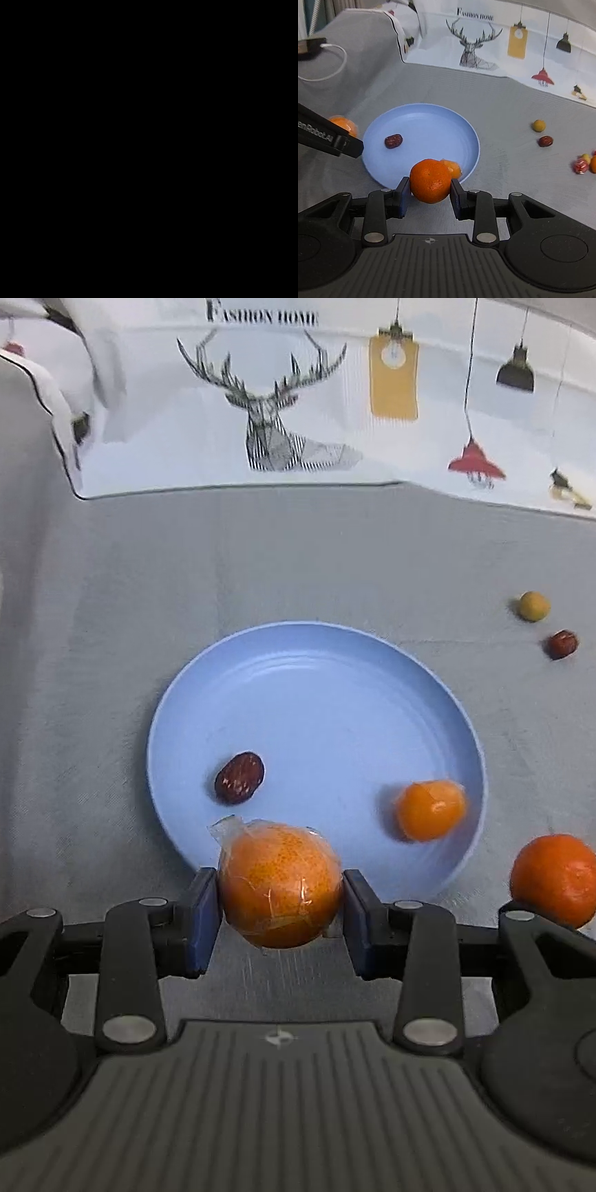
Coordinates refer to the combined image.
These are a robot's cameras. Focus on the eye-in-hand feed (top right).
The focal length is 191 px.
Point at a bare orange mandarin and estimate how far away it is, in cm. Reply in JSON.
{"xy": [431, 181], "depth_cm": 12.9}
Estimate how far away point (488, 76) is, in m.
0.515
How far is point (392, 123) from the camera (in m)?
0.365
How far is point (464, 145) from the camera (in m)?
0.334
